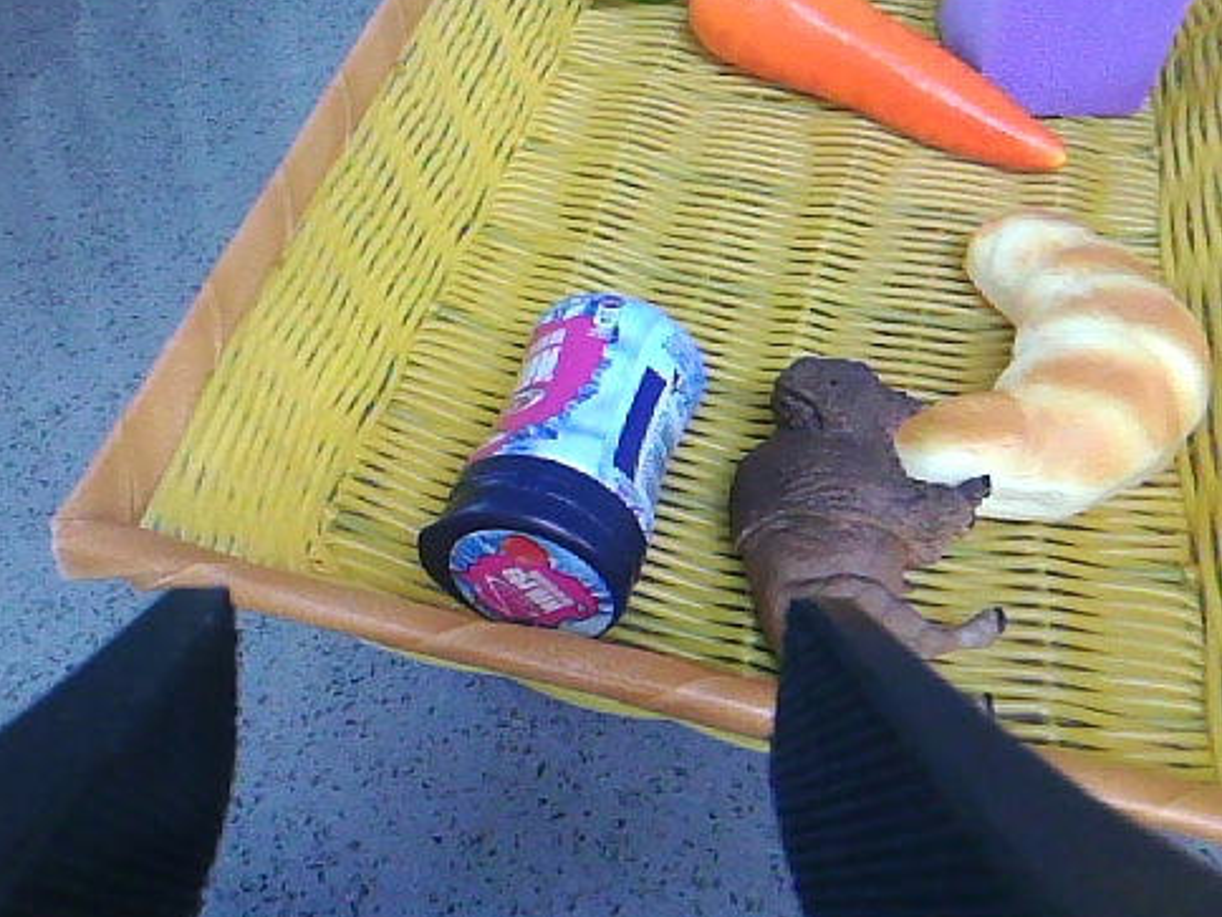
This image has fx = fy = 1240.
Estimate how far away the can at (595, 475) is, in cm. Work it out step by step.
True size: about 4.1 cm
Edges: (500, 422), (654, 508)
Apparent size = sqrt((654 - 500)^2 + (508 - 422)^2) = 176 px
Distance = focal length * true size / apparent size = 1240 * 4.1 / 176 = 28.9 cm
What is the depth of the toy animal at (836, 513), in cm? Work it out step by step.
True size: about 6.2 cm
Edges: (732, 530), (984, 489)
Apparent size = sqrt((984 - 732)^2 + (530 - 489)^2) = 255 px
Distance = focal length * true size / apparent size = 1240 * 6.2 / 255 = 30.1 cm
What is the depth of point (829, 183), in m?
0.420
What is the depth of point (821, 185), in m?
0.419
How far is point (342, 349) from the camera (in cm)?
32.9
